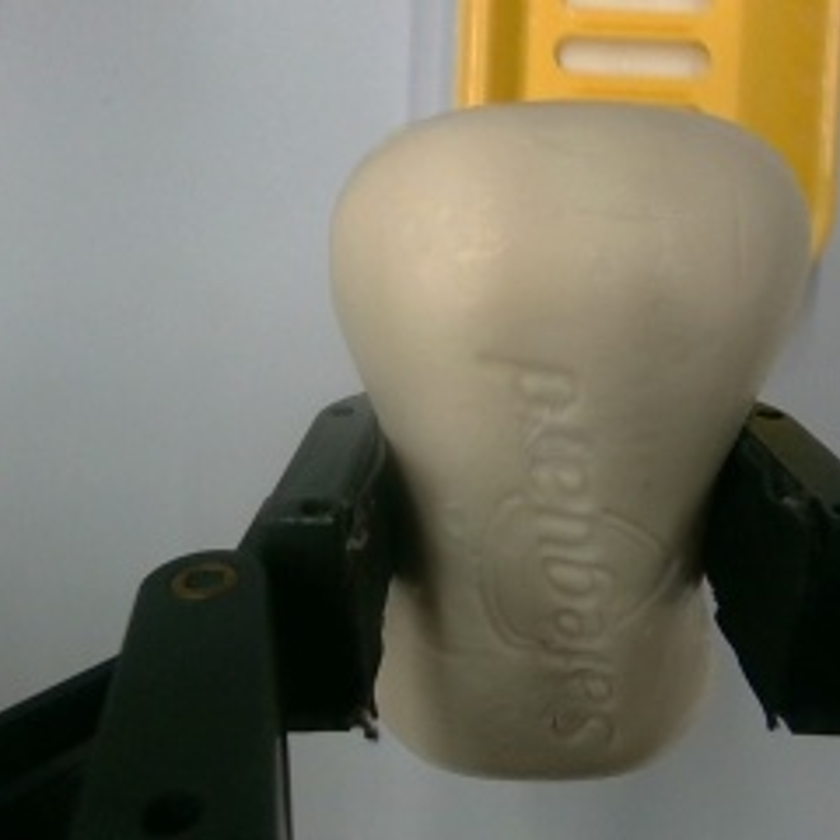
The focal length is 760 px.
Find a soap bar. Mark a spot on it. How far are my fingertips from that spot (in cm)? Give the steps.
Where the fingertips would meet: at (531, 463), depth ~ 11.2 cm
Soap bar: at (572, 236), depth ~ 6.9 cm
Forward = object depth - fingertip depth = 6.9 - 11.2 = -4.3 cm
Right of the fingertips ~ 0.0 cm
Down from the fingertips ~ -2.3 cm
Distance = sqrt(forward**2 + right**2 + down**2) = sqrt((-4.3)**2 + 0.0**2 + (-2.3)**2) = 4.9 cm
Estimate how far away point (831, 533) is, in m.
0.069
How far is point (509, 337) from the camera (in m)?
0.071
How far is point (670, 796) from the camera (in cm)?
23.5
